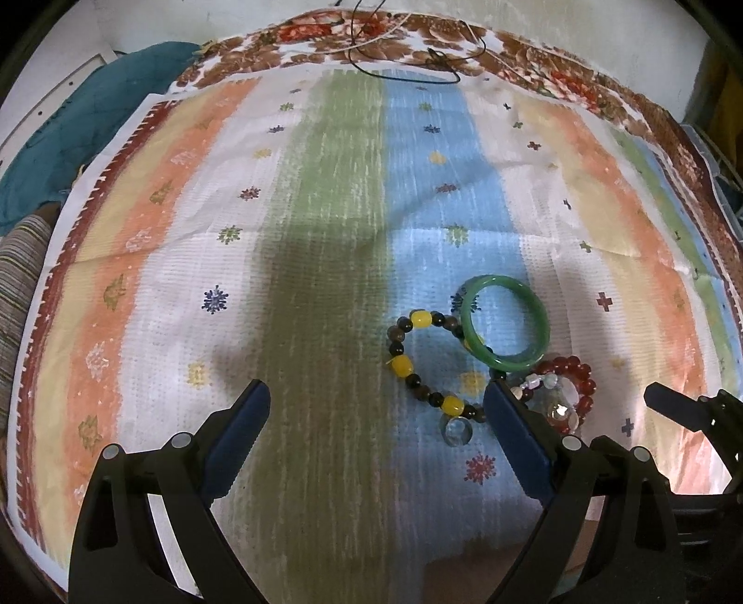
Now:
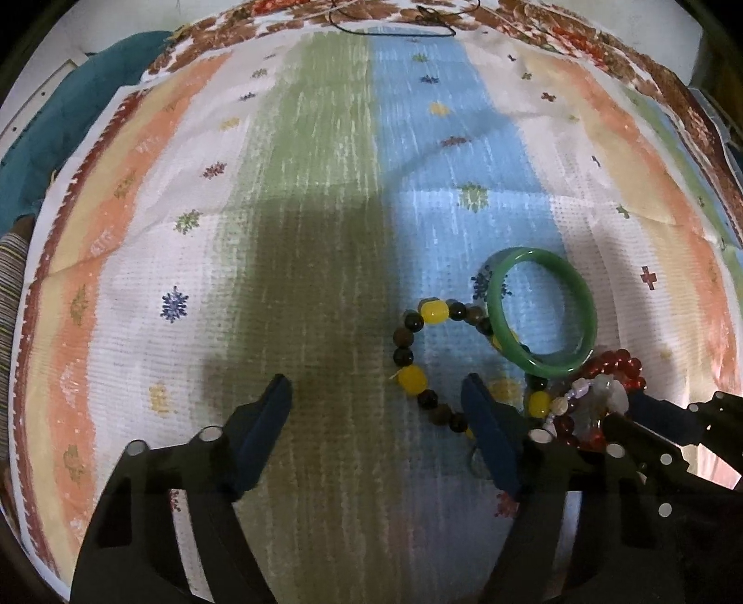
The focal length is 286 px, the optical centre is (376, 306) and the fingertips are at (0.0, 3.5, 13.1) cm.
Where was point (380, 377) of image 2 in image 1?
[378, 363]
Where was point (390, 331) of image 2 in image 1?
[387, 330]
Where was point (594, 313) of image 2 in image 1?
[548, 327]
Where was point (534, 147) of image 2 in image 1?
[512, 193]
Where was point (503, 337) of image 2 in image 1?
[471, 341]
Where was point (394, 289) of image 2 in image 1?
[392, 300]
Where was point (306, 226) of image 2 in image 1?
[328, 249]
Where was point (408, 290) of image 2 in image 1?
[402, 302]
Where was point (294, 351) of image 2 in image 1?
[316, 339]
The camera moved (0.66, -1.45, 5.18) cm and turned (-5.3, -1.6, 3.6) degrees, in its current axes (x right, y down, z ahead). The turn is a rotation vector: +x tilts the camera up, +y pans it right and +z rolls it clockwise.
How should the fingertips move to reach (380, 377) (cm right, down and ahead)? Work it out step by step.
Same point in image 1: (378, 363)
Lens distortion: small
Without the rotation = (378, 363) rotated by (5.3, 1.6, -3.6) degrees = (389, 335)
Parallax in y = 335 - 377 = -42 px
Pixels from centre = 335 - 306 = 29 px
Depth = (focal length × move down - pixels from centre × move ahead) / parallax = (286 × (-1.45) - 29 × 5.18) / (-42) = (-414.7 - 150.22) / (-42) = -564.92 / (-42) = 13.5 cm
Right of the camera = (x - centre x) × depth / focal length = (380 - 376) × 13.5 / 286 = 0.2 cm
Down from the camera = (y - centre y) × depth / focal length = (377 - 306) × 13.5 / 286 = 3.4 cm
Offset = (right, down, depth) - fingertips = (0.2, 3.4, 13.5) - (0.0, 3.5, 13.1) = (0.2, -0.1, 0.4) cm
Would closing now pinch that exact spot? yes
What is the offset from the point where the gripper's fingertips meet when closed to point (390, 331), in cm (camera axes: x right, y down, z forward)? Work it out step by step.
Same point in image 1: (387, 330)
Lens distortion: small
Without the rotation = (387, 330) rotated by (5.3, 1.6, -3.6) degrees = (396, 303)
Parallax in y = 303 - 331 = -28 px
Pixels from centre = 303 - 306 = -3 px
Depth = (focal length × move down - pixels from centre × move ahead) / parallax = (286 × (-1.45) - (-3) × 5.18) / (-28) = (-414.7 - (-15.54)) / (-28) = -399.16 / (-28) = 14.3 cm
Right of the camera = (x - centre x) × depth / focal length = (390 - 376) × 14.3 / 286 = 0.7 cm
Down from the camera = (y - centre y) × depth / focal length = (331 - 306) × 14.3 / 286 = 1.2 cm
Offset = (right, down, depth) - fingertips = (0.7, 1.2, 14.3) - (0.0, 3.5, 13.1) = (0.7, -2.3, 1.2) cm
Would closing now pinch that exact spot? no
